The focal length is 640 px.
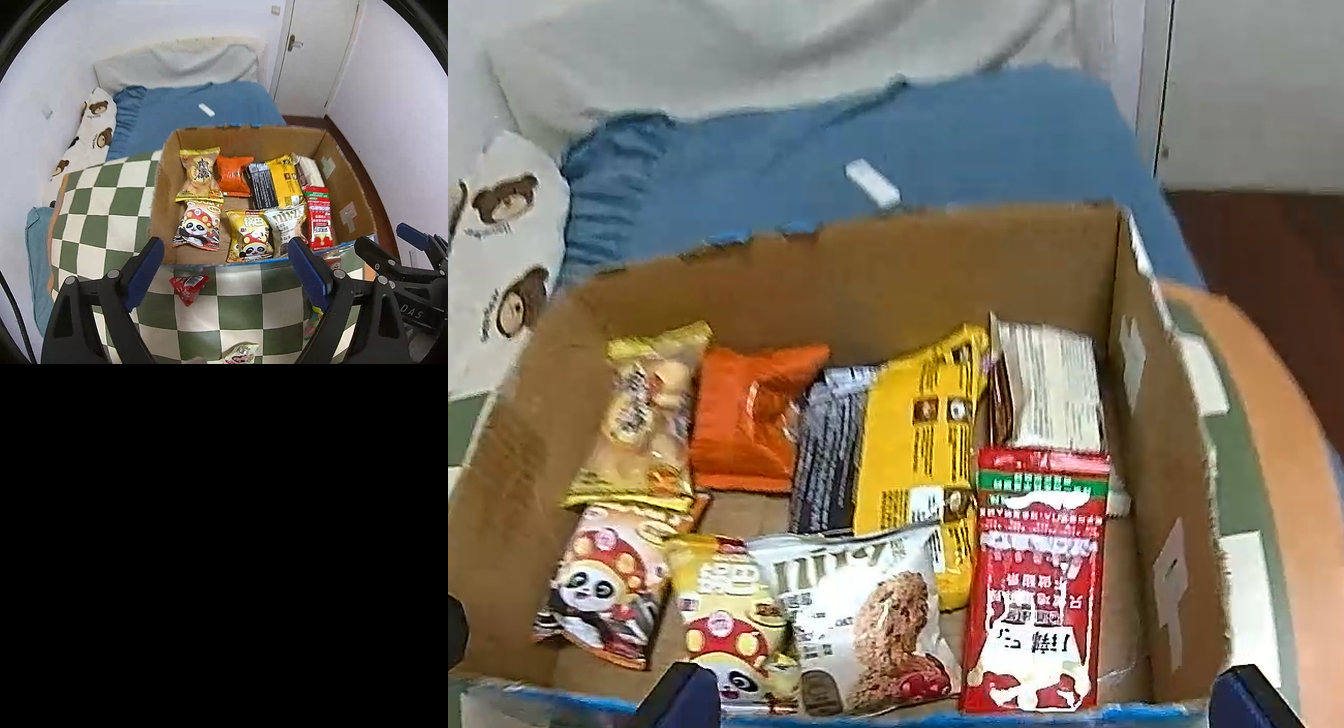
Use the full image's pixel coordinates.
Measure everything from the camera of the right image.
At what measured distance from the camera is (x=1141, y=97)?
1.59m

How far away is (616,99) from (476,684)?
63.40 inches

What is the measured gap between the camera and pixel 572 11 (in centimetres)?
128.5

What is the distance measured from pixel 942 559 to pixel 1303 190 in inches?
83.19

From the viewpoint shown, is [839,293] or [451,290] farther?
[451,290]

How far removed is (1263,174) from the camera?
175.5 cm

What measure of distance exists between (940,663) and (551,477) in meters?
0.25

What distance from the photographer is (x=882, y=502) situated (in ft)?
0.95

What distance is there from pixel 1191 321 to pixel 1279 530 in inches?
6.61

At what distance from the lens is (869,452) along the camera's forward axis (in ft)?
1.02

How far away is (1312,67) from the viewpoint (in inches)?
56.73

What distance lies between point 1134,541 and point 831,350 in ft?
0.69

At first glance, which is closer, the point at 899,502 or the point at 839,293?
the point at 899,502

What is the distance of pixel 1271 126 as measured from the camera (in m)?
1.62

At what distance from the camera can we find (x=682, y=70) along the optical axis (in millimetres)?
1429

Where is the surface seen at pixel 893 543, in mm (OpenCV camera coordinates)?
(-1, 73, 255)

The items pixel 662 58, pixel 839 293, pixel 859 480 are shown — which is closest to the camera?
pixel 859 480

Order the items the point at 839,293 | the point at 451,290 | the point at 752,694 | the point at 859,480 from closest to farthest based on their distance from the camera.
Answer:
the point at 752,694, the point at 859,480, the point at 839,293, the point at 451,290

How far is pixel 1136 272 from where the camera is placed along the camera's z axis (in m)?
0.29

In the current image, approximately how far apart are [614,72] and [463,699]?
153.4 cm

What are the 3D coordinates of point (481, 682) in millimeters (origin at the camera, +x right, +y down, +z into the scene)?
(-165, 110, 186)

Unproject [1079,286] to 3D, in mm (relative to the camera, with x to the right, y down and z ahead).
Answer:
(100, -45, 344)
